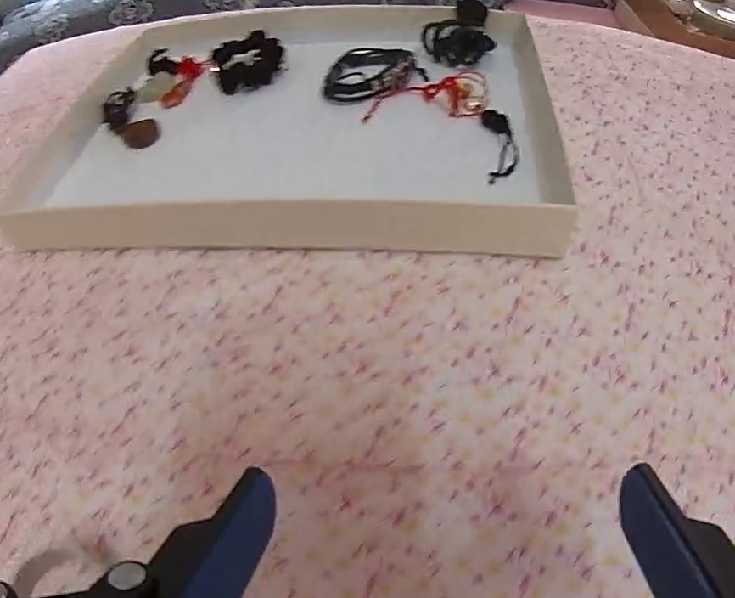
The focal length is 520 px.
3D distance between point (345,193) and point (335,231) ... 1.8 inches
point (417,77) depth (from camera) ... 13.8 inches
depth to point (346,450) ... 7.7 inches
